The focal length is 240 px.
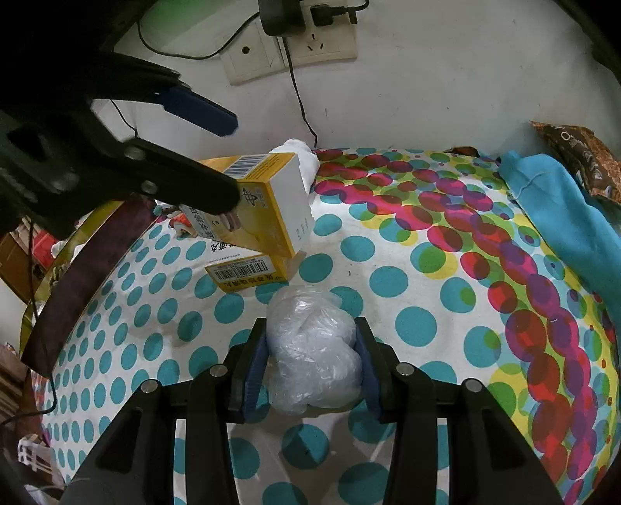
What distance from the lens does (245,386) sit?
7.1cm

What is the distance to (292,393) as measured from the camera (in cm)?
8.1

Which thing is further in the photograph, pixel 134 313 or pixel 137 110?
pixel 137 110

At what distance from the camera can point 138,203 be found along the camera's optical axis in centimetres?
25.0

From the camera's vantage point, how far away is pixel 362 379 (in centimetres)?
8.5

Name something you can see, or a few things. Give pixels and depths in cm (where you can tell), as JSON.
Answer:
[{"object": "dotted tablecloth", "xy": [419, 322], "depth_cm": 11.9}, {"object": "wall socket", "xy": [294, 47]}, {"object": "blue cloth", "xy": [558, 202]}, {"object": "crumpled clear plastic bag", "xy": [314, 350]}]

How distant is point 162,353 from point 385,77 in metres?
0.332

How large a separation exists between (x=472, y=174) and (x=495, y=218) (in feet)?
0.233

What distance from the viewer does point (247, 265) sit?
0.147 m

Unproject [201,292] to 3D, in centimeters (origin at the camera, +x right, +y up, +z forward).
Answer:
(-8.5, -2.2, 17.3)

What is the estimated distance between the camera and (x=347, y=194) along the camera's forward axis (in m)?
0.208

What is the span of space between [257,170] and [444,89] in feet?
0.763

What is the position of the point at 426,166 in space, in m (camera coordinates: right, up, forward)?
(0.121, 0.102, 0.214)

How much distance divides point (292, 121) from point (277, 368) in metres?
0.291

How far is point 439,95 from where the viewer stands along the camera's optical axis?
0.599 ft

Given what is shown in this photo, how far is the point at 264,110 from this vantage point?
10.47 inches

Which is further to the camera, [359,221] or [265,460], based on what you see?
[359,221]
